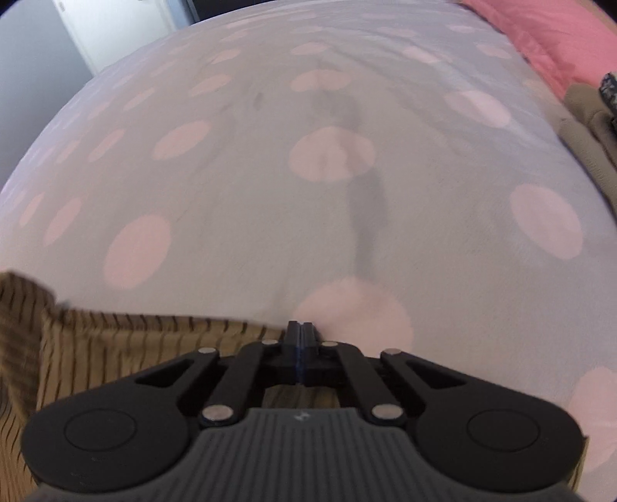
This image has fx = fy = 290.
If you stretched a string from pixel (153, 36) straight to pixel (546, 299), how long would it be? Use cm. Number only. 238.2
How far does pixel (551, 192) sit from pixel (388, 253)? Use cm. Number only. 16.1
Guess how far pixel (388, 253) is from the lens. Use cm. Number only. 16.8
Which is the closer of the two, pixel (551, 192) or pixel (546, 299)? pixel (546, 299)
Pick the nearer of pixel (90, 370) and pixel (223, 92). pixel (90, 370)
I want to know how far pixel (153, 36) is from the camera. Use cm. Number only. 136.5
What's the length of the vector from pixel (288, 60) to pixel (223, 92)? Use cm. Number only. 10.9
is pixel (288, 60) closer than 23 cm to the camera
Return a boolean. False
